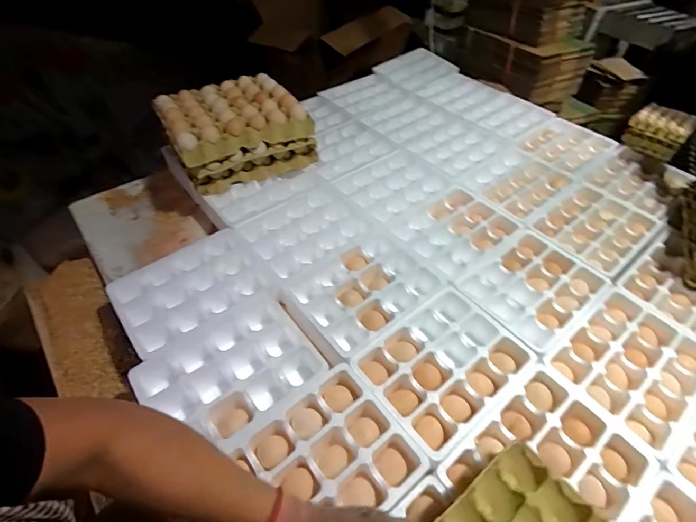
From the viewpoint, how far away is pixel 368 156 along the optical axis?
3.099ft

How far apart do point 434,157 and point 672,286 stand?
559 millimetres

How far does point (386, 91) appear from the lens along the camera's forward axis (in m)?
1.144

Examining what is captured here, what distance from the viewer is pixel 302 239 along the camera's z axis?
75.4 centimetres

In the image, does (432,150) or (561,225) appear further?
(432,150)

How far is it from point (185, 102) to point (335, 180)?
0.364 m

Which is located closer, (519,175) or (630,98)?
(519,175)

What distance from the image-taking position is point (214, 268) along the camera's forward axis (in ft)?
2.261

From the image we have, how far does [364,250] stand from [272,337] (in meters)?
0.248

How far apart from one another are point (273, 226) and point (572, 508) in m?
0.638

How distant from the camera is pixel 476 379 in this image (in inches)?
23.35

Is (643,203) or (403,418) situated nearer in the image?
(403,418)

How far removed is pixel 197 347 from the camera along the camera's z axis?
598 mm

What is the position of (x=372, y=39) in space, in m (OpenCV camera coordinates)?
(0.111, -1.025, 1.734)

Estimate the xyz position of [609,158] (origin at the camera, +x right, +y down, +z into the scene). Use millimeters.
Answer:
(677, -266, 972)

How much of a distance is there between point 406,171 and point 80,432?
792 millimetres

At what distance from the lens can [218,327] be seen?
619mm

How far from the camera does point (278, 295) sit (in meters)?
0.664

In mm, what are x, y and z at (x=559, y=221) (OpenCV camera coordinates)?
(465, -87, 827)

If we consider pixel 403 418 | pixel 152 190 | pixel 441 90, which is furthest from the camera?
pixel 441 90

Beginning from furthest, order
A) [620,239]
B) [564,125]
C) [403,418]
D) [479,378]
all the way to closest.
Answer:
1. [564,125]
2. [620,239]
3. [479,378]
4. [403,418]

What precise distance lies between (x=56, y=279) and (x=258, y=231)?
434 millimetres

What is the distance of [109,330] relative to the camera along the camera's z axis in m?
0.702
